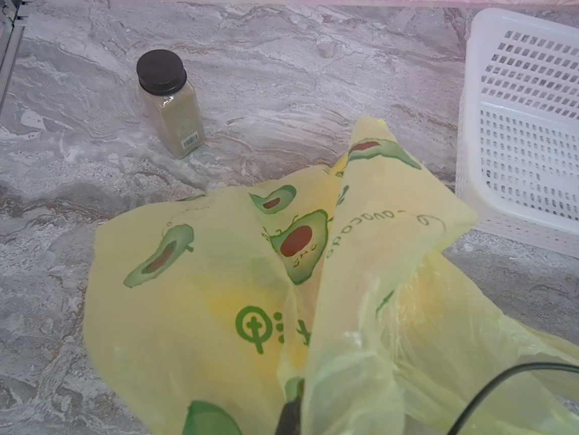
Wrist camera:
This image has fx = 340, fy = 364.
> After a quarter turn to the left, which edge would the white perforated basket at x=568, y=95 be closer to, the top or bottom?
top
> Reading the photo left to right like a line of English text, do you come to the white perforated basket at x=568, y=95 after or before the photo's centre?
after
